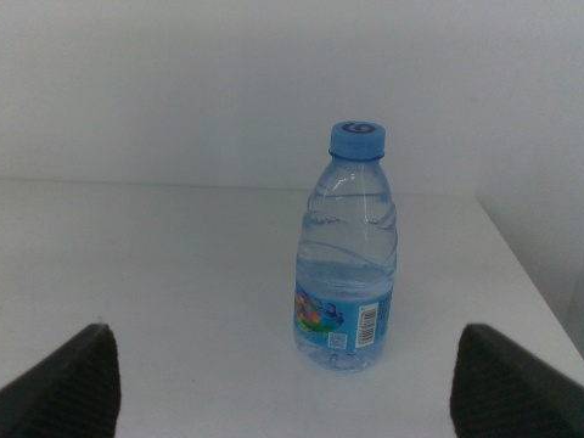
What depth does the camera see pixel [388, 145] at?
0.627 meters.

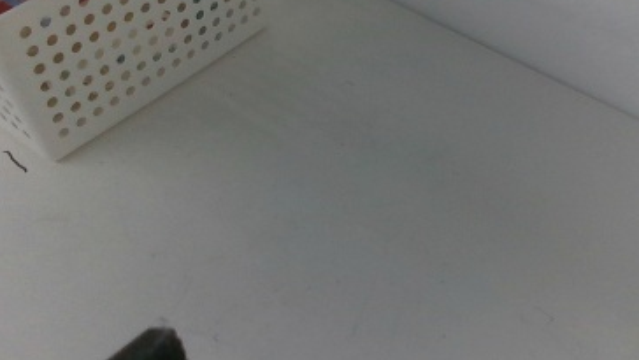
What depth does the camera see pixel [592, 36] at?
0.631 meters.

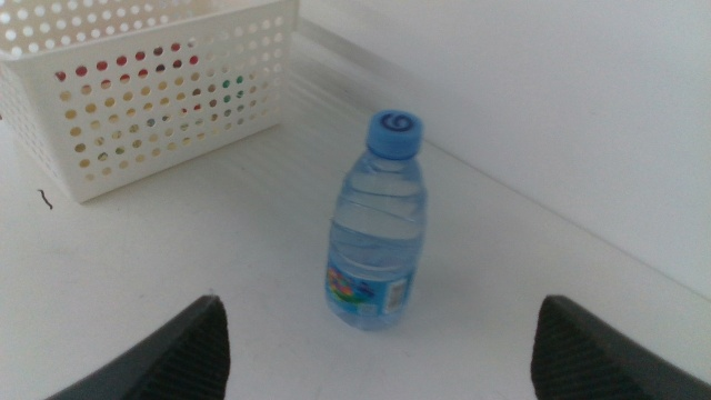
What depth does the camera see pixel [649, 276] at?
0.460 meters.

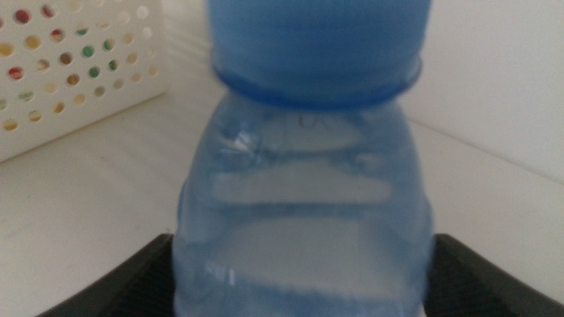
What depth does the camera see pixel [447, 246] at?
0.105 meters.

